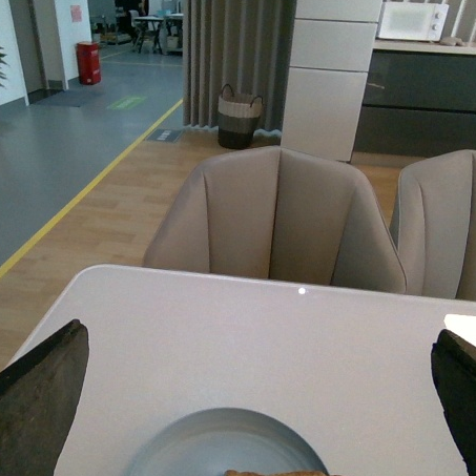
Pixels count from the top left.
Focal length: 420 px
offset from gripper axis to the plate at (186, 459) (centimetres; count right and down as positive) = (-4.5, 34.7)
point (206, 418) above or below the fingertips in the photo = below
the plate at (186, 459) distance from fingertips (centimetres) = 40.1
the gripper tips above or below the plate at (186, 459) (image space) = above
